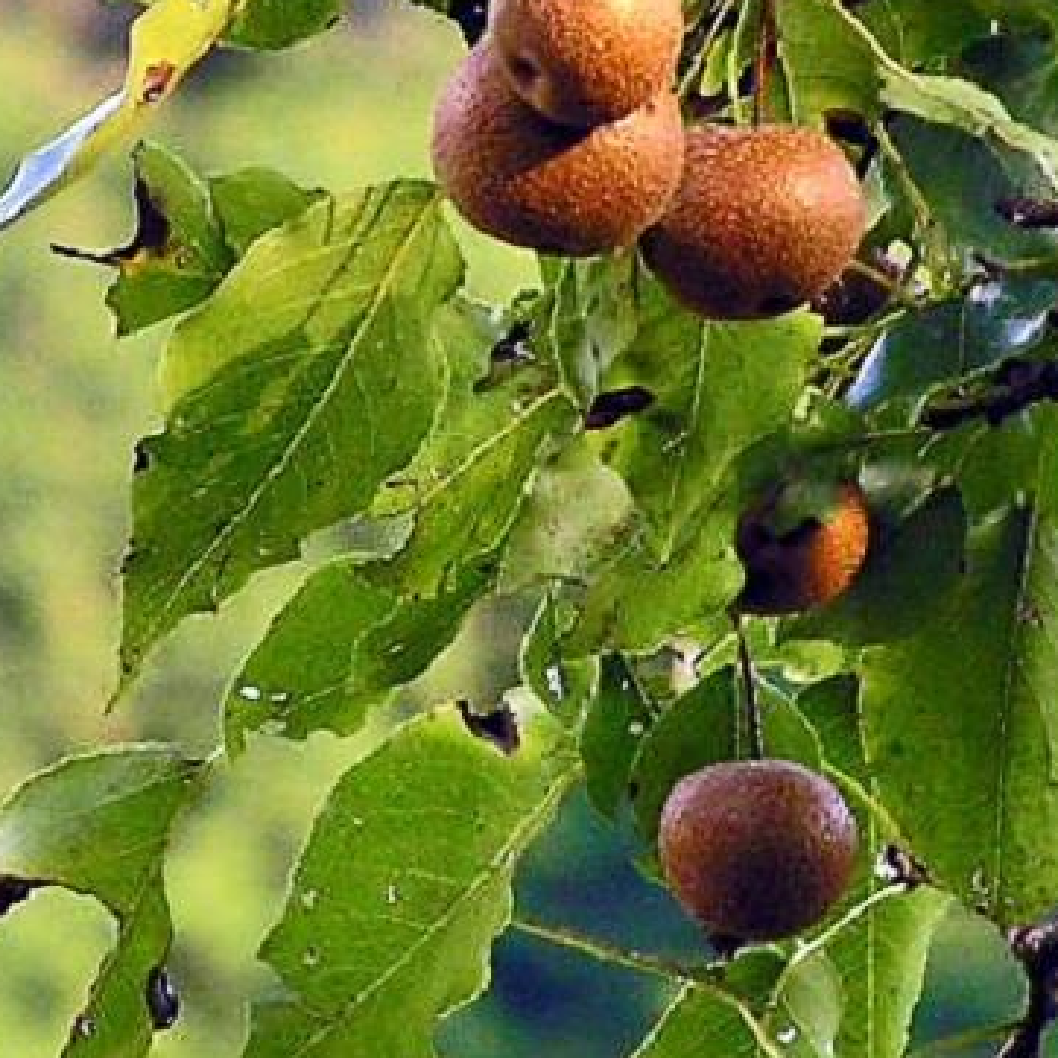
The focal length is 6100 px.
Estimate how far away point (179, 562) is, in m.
0.858
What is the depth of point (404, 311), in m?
0.865
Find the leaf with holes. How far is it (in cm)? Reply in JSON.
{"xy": [132, 980], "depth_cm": 91.2}
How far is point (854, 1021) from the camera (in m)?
0.992
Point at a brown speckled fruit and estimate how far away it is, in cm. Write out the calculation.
Position in the image: (550, 165)
Edges: (431, 138), (673, 194)
Size in pixels = √((673 − 431)² + (194 − 138)²) = 248 px
Real size ≈ 3.3 cm
Distance = focal length × real size / size in pixels = 6100 × 3.3 / 248 = 81.2 cm
